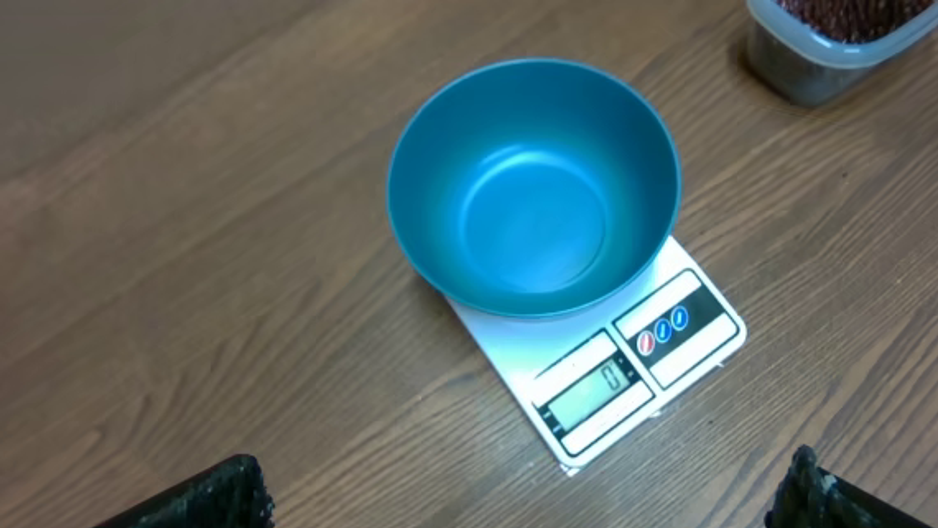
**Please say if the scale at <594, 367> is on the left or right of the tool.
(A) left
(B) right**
(B)

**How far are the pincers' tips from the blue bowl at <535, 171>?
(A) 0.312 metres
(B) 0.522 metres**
(A)

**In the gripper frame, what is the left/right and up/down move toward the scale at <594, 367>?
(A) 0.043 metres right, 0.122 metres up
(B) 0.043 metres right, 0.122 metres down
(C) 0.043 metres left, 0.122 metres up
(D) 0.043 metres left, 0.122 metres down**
(B)

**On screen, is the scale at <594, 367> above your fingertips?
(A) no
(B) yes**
(B)

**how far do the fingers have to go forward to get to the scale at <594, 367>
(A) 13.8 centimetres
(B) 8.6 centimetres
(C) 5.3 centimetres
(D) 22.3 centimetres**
(D)

